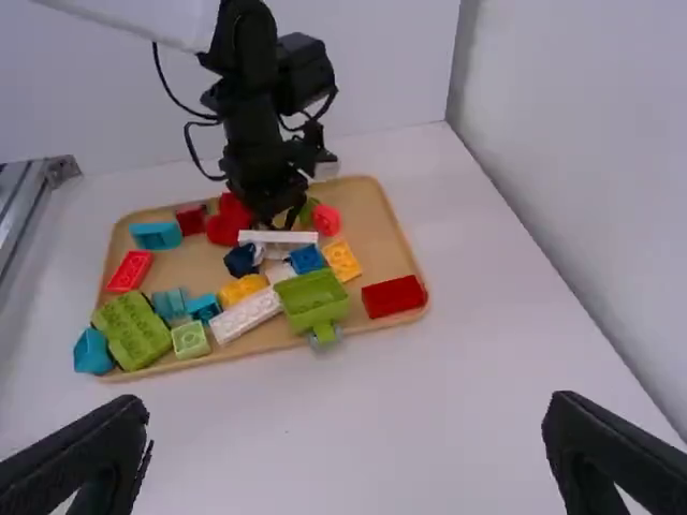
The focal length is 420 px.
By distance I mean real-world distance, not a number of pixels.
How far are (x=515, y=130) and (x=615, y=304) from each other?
271mm

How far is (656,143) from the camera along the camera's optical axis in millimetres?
379

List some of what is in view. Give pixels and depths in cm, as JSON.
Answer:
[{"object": "tray", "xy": [377, 231], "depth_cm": 56.6}]

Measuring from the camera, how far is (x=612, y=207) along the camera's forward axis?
440 mm

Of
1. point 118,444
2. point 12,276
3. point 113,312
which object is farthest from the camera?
point 12,276

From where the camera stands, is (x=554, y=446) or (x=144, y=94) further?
(x=144, y=94)

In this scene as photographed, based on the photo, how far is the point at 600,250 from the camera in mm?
467

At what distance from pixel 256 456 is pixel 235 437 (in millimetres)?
28

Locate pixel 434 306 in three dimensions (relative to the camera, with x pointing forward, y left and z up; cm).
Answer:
(48.4, -10.3, -5.0)

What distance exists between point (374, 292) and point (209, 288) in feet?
0.66

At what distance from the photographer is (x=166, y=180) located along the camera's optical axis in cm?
66.7

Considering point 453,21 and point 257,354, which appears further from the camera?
point 453,21

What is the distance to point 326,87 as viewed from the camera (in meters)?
0.46

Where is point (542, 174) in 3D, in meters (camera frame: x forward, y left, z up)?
(0.547, -0.258, 0.115)

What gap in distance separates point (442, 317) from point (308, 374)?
6.40 inches

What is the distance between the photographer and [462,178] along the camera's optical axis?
643 millimetres

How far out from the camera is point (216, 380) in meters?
0.43

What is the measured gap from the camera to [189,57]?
59.8 centimetres
